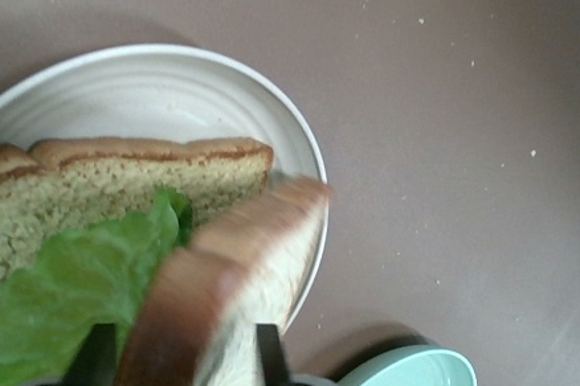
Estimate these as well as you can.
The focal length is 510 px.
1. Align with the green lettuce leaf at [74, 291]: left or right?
Left
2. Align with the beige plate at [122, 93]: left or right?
Left
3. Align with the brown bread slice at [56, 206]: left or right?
Left
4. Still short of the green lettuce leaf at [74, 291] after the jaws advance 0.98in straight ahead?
No
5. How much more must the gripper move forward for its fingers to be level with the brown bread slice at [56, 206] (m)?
0.036m
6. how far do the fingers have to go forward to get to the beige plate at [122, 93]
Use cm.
5.5cm
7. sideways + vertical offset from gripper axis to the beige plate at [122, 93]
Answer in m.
Left 0.029m; up 0.085m
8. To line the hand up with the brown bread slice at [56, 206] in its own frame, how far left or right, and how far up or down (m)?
Left 0.052m; up 0.040m
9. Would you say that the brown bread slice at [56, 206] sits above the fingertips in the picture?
Yes
